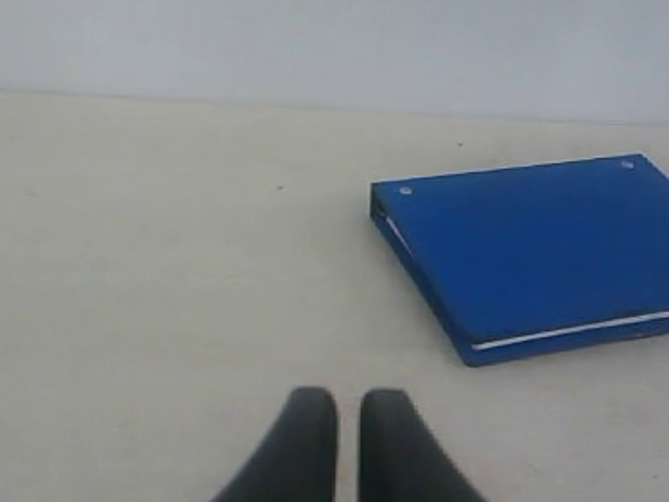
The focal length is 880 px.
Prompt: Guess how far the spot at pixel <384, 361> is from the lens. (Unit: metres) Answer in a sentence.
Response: It's roughly 0.429 metres from the lens.

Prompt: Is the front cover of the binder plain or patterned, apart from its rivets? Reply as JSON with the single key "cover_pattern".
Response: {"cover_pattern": "plain"}

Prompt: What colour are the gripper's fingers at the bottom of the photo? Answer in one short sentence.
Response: The gripper's fingers are dark grey, almost black.

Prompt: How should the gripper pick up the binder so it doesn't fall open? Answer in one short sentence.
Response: Grip it firmly across its thickness so both covers stay pressed together.

